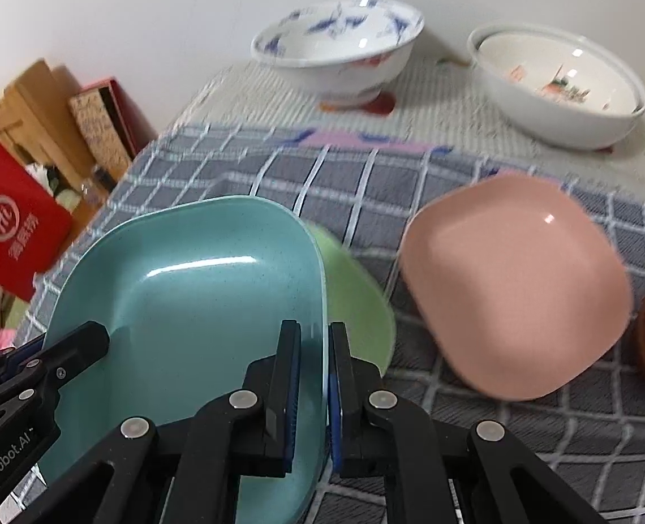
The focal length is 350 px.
Operator: distance from camera to the surface at (224, 243)? Answer in a sentence.
Robot: I'd estimate 161 mm.
Operator: Is the surface at (105, 68) out past 300 mm from the camera?
Robot: Yes.
Operator: What is the distance between the camera and the surface at (602, 291)? Answer in a sentence.
Robot: The surface at (602, 291) sits about 171 mm away.
Operator: How far apart are the surface at (337, 106) and the surface at (224, 243) in real space, point to point? Tell me briefly.
Robot: About 248 mm, straight-line.
Operator: Depth to the surface at (337, 106), please. Tell me briefly.
Robot: Around 344 mm.
Operator: Please tell me whether the surface at (453, 12) or the surface at (356, 409) is farther from the camera. Answer in a sentence.
Robot: I think the surface at (453, 12).
Operator: What distance is the surface at (223, 381) from the camera at? Tell me briefly.
Robot: Roughly 135 mm.
